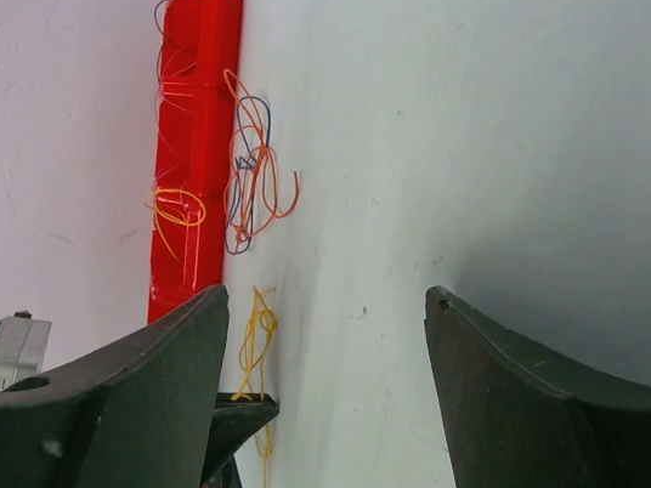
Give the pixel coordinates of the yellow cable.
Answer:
(254, 345)

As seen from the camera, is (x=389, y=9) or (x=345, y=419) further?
(x=345, y=419)

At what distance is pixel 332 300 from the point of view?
0.814ft

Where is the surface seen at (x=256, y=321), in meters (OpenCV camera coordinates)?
(-0.057, 0.064, 0.397)

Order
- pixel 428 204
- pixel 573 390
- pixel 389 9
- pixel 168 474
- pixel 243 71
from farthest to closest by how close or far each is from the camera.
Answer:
pixel 243 71, pixel 389 9, pixel 428 204, pixel 168 474, pixel 573 390

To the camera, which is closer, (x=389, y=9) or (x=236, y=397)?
(x=389, y=9)

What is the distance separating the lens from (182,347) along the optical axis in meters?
0.10

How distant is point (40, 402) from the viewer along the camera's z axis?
5.9 centimetres

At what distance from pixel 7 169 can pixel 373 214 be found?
27.00 inches

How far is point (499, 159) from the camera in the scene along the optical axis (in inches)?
5.35

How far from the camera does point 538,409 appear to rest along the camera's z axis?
6.9 cm

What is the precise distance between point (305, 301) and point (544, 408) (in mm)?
226

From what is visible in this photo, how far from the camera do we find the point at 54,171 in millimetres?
706

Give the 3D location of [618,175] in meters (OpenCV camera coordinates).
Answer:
(0.063, -0.015, 0.101)

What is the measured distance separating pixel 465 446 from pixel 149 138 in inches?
28.85

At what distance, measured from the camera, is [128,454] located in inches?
2.99

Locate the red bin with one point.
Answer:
(191, 128)

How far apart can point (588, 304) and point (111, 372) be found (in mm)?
100

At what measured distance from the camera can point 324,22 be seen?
278 mm
